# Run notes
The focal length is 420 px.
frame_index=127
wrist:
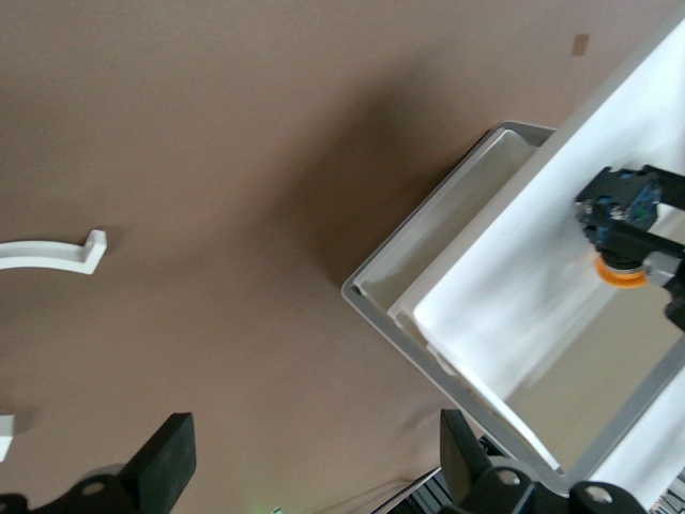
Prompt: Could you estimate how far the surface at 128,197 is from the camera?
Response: Around 0.311 metres.

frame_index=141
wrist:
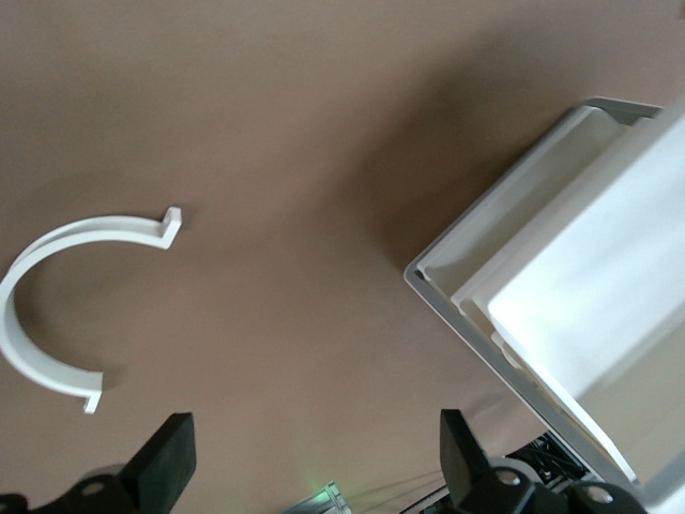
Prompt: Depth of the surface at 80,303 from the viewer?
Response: Depth: 0.333 metres.

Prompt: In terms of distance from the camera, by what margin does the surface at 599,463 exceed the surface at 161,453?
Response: My estimate is 0.138 metres.

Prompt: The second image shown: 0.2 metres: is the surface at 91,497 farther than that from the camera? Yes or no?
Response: No

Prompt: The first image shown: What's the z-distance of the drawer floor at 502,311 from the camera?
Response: It's 0.325 metres away.

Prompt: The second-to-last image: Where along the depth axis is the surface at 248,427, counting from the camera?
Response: Close to 0.486 metres.

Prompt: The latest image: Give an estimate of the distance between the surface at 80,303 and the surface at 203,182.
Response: That's roughly 0.141 metres.

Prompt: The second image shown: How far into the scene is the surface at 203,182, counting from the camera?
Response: I'd say 0.328 metres.

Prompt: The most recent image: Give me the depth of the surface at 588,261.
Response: Roughly 0.321 metres from the viewpoint.

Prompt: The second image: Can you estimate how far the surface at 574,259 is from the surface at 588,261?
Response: roughly 0.011 metres

